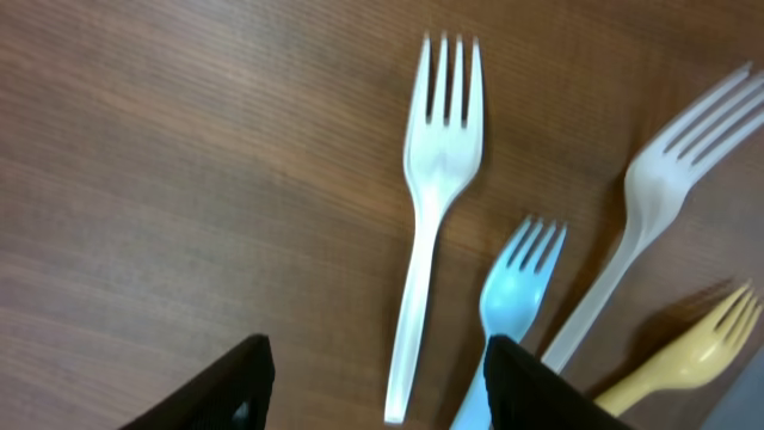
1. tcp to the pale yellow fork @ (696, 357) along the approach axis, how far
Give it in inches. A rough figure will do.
2 inches
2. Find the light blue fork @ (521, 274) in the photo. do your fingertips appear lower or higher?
lower
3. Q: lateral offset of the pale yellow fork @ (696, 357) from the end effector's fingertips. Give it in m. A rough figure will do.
0.13 metres right
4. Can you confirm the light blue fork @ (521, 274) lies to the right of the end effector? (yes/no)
yes
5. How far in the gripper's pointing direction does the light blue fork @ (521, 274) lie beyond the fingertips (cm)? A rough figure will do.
6 centimetres
